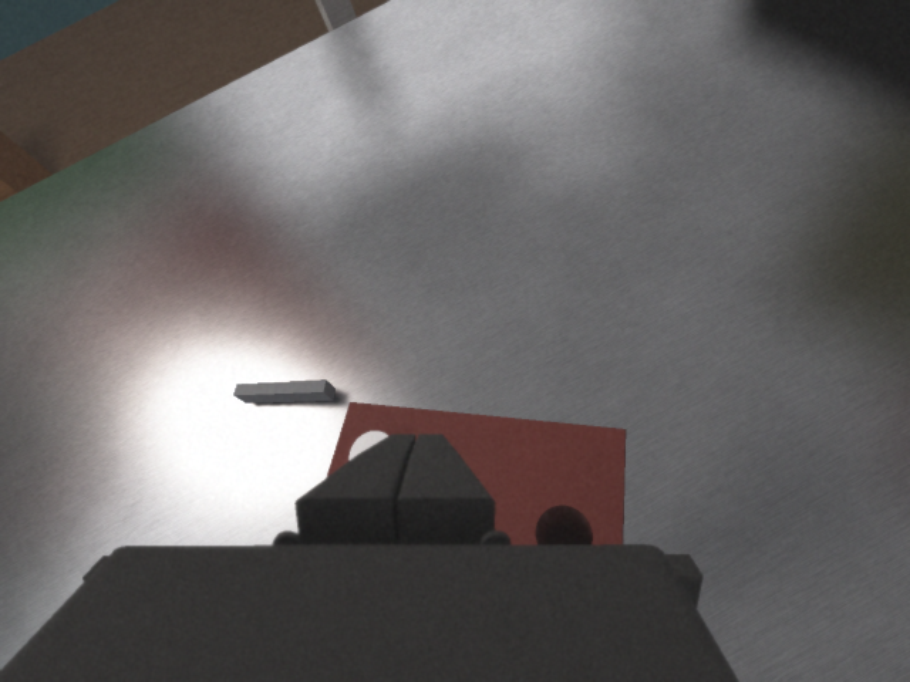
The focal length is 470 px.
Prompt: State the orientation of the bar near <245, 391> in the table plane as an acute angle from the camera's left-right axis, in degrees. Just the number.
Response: 4

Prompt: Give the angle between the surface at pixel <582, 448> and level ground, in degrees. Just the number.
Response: 0

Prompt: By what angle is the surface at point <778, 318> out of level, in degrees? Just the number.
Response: 0

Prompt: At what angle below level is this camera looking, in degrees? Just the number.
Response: 57

